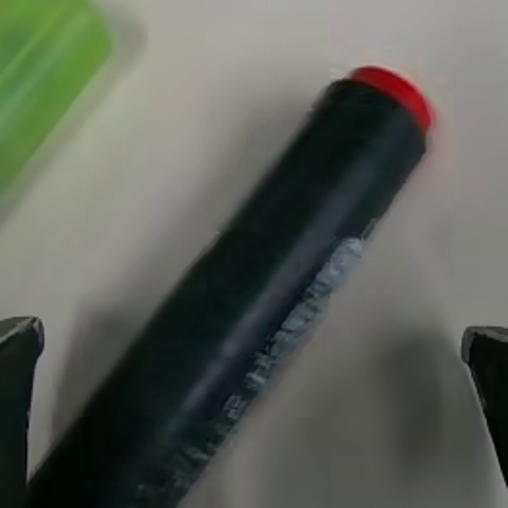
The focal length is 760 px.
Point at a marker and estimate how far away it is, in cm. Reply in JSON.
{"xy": [105, 489], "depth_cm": 9.6}
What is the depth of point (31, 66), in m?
0.127
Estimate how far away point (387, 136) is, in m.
0.116
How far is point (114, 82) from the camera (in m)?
0.146
